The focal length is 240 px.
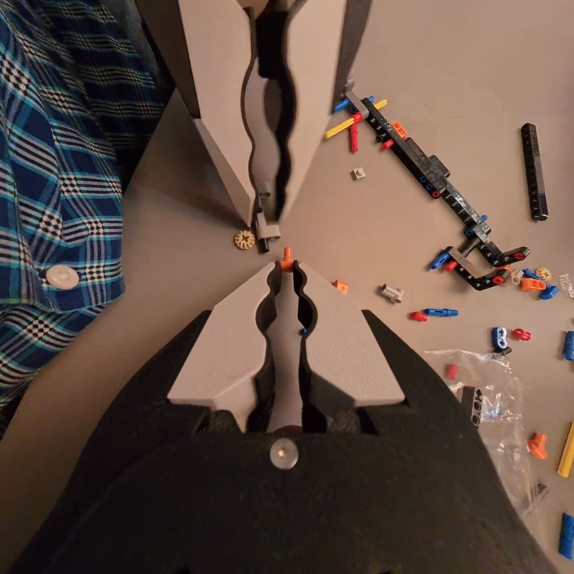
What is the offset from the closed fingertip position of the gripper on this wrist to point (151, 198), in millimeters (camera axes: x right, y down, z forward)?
(-86, -41, 0)

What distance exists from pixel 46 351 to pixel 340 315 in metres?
0.13

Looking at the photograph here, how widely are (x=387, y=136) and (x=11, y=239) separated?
233 mm

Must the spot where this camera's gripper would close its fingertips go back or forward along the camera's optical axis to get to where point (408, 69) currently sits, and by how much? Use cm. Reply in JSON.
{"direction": "forward", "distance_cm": 7.3}

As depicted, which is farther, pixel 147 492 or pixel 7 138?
pixel 7 138

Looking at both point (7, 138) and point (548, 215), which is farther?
point (548, 215)

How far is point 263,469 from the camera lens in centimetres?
4.7

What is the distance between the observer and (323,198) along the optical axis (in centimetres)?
17.8

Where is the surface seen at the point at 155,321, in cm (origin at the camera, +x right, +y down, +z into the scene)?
(-7.6, 2.0, 13.8)

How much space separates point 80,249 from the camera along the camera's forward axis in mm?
103

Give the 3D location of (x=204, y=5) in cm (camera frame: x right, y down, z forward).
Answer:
(-2.9, -9.7, 8.3)

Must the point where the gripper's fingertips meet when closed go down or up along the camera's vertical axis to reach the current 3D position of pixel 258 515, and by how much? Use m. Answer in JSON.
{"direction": "down", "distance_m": 0.054}

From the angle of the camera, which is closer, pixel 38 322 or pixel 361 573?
pixel 361 573

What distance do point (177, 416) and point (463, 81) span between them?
35.6 cm

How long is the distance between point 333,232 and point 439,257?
0.08 metres

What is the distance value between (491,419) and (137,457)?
0.680 ft

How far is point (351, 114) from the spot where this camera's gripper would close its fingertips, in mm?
147

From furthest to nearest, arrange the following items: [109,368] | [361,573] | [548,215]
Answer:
[548,215] > [109,368] > [361,573]

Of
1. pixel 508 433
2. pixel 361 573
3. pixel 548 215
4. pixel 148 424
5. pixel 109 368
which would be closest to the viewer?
pixel 361 573

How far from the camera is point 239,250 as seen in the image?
6.18 inches

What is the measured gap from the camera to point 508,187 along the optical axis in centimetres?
21.8

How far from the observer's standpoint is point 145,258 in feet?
0.47

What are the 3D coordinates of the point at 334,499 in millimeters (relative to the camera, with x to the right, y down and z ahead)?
(9, 38, 43)

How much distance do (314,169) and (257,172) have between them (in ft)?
0.14

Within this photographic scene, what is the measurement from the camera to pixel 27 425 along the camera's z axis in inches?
4.59

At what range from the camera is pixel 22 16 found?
0.10 metres

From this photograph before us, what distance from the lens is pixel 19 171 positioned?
0.08 m
